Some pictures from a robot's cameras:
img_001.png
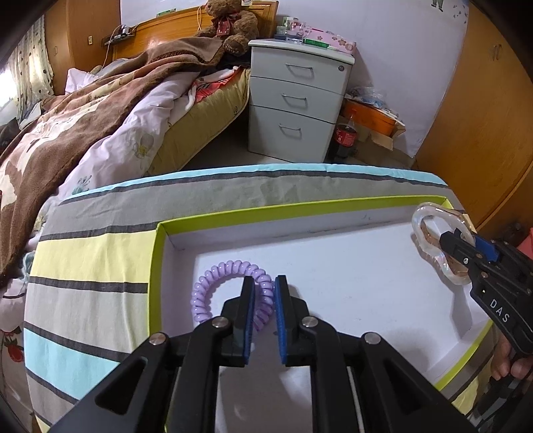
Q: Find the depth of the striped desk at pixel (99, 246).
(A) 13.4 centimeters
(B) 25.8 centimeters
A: (A) 13.4 centimeters
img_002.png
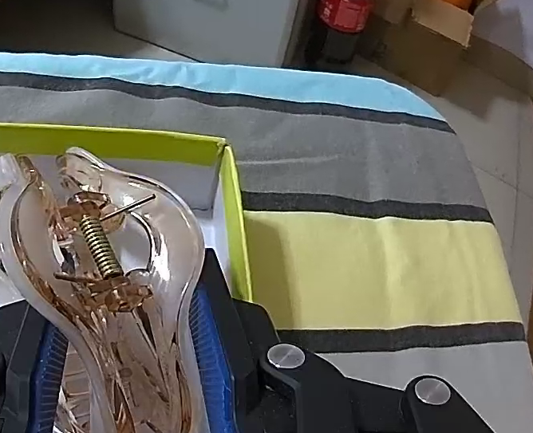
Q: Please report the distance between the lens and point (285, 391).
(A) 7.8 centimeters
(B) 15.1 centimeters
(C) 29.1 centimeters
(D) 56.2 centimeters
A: (A) 7.8 centimeters
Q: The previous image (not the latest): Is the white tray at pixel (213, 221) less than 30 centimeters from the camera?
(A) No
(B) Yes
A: (B) Yes
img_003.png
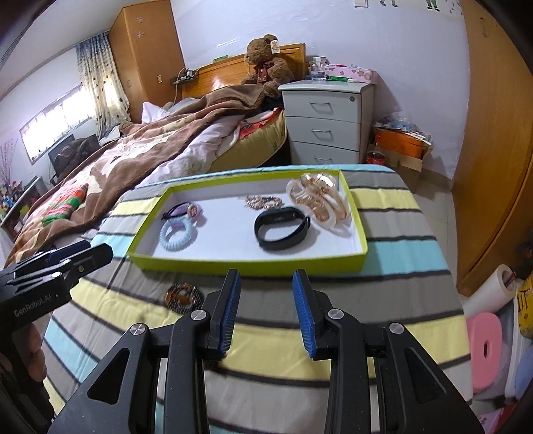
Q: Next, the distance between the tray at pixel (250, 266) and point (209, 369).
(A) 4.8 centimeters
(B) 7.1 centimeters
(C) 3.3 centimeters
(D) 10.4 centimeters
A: (D) 10.4 centimeters
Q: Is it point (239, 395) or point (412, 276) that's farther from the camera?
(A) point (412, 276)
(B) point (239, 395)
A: (A) point (412, 276)
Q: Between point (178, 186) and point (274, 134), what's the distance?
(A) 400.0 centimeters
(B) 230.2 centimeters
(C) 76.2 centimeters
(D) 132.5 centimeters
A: (C) 76.2 centimeters
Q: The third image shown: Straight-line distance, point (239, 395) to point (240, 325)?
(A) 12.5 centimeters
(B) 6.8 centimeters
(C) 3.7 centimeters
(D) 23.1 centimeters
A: (B) 6.8 centimeters
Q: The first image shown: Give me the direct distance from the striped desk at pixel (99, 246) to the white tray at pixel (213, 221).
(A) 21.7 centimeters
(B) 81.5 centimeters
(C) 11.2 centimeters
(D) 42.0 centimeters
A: (C) 11.2 centimeters
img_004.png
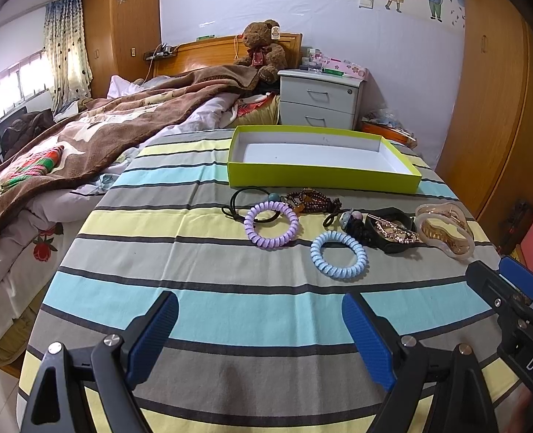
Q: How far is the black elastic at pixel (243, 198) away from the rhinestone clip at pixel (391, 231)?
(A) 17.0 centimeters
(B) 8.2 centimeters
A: (A) 17.0 centimeters
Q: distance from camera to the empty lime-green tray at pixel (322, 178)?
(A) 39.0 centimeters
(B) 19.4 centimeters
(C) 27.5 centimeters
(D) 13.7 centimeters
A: (C) 27.5 centimeters
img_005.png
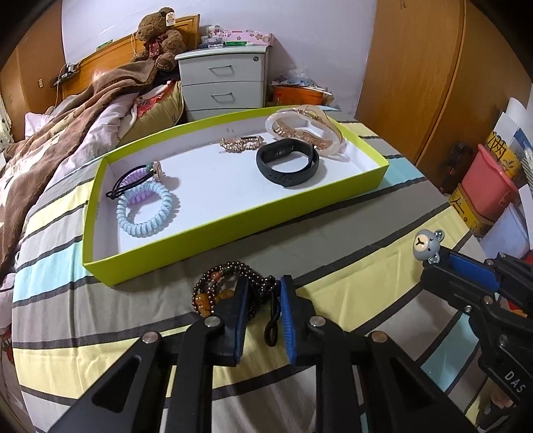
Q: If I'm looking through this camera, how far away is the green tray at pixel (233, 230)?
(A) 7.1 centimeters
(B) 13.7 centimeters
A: (B) 13.7 centimeters
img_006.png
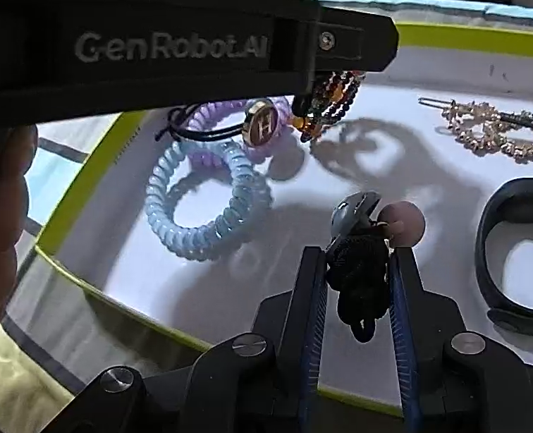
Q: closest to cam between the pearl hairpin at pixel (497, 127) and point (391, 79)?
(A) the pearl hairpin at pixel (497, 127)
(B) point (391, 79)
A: (A) the pearl hairpin at pixel (497, 127)
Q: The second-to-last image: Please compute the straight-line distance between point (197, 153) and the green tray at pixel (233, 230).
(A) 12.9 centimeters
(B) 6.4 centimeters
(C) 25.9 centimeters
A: (A) 12.9 centimeters
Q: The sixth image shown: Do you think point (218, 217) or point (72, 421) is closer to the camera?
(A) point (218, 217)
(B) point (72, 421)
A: (B) point (72, 421)
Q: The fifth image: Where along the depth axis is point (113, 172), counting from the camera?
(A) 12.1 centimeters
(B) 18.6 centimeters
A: (B) 18.6 centimeters
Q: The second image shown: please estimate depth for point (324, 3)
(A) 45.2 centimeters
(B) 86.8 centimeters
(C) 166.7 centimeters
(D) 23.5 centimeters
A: (B) 86.8 centimeters
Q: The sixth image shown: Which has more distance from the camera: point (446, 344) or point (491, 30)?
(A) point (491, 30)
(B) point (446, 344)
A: (A) point (491, 30)
